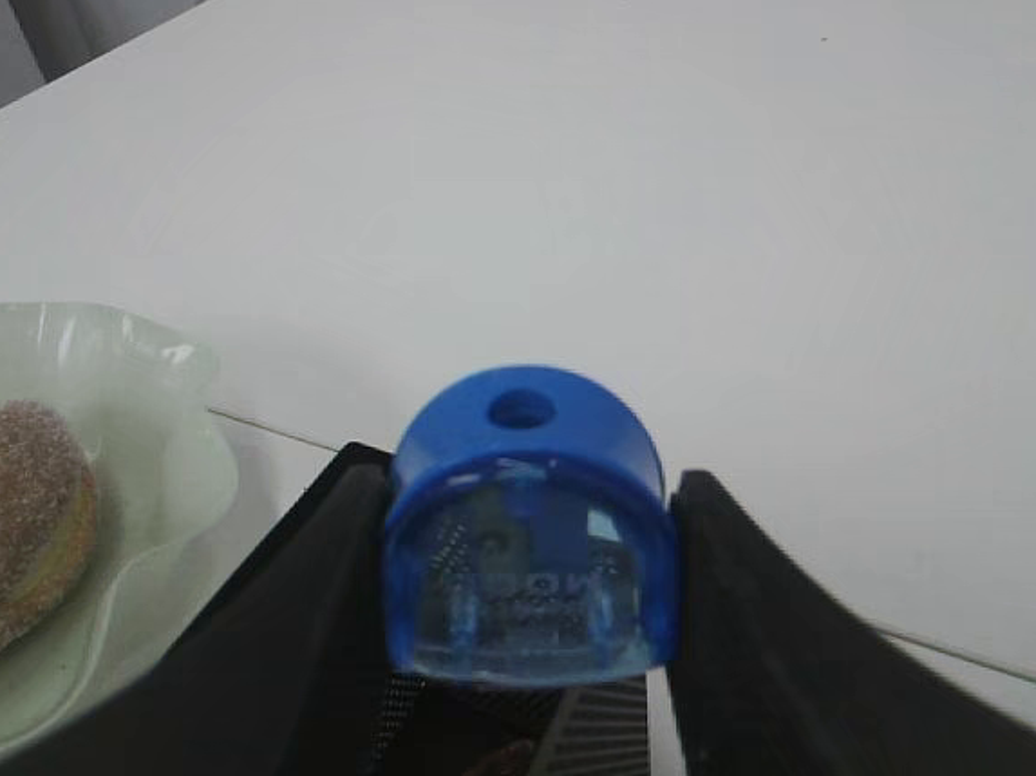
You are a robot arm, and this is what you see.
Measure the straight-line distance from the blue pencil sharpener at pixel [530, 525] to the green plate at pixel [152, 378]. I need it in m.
0.284 m
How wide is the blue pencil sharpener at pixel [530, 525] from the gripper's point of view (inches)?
1.3 in
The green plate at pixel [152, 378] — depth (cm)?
34.3 cm
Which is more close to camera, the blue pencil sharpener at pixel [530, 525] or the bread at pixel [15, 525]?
The blue pencil sharpener
